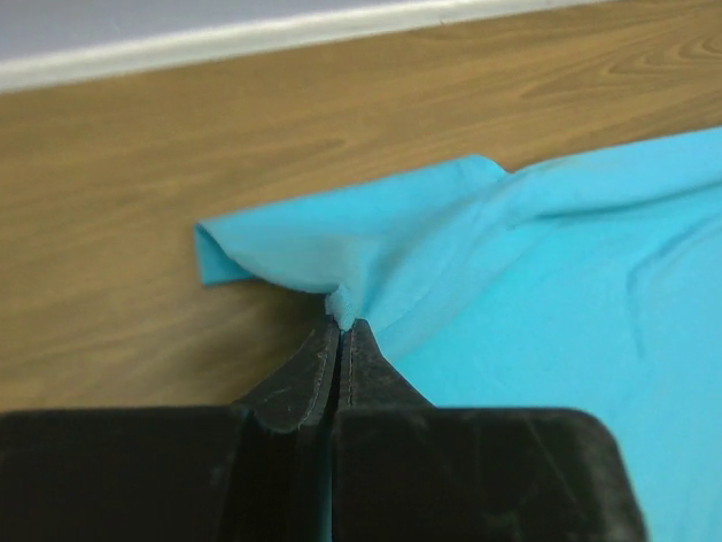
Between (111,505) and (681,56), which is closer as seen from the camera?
(111,505)

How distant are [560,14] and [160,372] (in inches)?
15.95

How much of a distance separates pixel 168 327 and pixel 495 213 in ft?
0.651

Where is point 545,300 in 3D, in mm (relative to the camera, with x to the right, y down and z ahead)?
(120, 19, 289)

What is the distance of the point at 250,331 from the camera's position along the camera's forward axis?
0.784 ft

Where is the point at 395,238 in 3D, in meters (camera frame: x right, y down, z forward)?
(0.020, -0.019, 0.261)

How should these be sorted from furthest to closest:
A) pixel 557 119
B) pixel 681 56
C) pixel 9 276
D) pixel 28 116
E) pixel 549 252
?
pixel 681 56 → pixel 557 119 → pixel 549 252 → pixel 28 116 → pixel 9 276

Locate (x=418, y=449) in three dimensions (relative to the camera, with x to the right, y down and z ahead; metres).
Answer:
(0.004, 0.013, 0.032)

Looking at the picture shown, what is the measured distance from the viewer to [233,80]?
274 millimetres

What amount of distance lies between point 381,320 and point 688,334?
0.235 meters

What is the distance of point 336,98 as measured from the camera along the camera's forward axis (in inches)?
11.46

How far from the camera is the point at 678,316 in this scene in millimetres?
313

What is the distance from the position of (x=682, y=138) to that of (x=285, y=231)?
0.313 meters

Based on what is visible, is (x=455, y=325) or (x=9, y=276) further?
(x=455, y=325)

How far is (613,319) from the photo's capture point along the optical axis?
0.299 m

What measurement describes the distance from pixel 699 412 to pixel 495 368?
0.500ft

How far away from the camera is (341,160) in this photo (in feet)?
0.920

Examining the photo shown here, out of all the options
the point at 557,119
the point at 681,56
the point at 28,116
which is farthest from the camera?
the point at 681,56

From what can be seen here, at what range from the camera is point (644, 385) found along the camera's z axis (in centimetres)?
29.0

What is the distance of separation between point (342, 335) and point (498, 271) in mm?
183

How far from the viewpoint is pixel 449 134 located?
0.308 m

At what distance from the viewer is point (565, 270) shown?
0.298 meters

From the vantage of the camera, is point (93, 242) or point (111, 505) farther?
point (93, 242)
